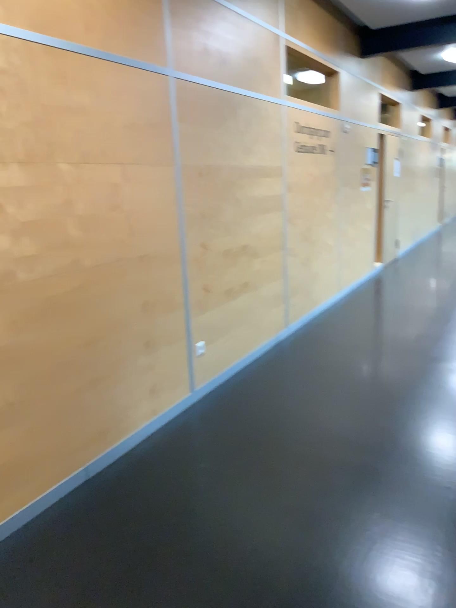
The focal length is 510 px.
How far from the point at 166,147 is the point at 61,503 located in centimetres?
202

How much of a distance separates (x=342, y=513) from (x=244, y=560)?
50cm

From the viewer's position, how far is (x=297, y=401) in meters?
3.32

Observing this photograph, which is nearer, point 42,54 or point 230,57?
point 42,54

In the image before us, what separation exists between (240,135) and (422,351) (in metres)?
2.23

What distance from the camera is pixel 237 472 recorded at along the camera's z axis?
2.53 metres

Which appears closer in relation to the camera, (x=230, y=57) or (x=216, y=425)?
(x=216, y=425)

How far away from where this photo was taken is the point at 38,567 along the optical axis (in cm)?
196

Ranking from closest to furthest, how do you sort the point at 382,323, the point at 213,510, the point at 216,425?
the point at 213,510 → the point at 216,425 → the point at 382,323

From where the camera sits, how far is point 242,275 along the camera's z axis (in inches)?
160

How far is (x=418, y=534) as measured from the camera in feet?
6.67

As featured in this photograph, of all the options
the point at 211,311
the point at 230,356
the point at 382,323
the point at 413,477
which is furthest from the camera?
the point at 382,323

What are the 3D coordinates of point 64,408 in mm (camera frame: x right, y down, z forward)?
(-786, 537, 2443)

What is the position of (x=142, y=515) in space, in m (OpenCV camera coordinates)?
(-0.37, 0.96, 2.23)

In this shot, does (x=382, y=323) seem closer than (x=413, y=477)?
No

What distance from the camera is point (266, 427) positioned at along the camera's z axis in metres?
2.99

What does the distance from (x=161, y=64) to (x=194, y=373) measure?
1972 millimetres

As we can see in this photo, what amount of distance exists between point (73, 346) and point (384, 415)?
185cm

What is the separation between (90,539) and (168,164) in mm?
2070

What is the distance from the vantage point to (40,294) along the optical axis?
227 cm

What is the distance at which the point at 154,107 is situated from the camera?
2912mm

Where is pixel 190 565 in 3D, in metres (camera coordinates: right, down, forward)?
(-0.14, 1.02, 1.93)

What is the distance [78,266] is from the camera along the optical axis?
2.47 meters
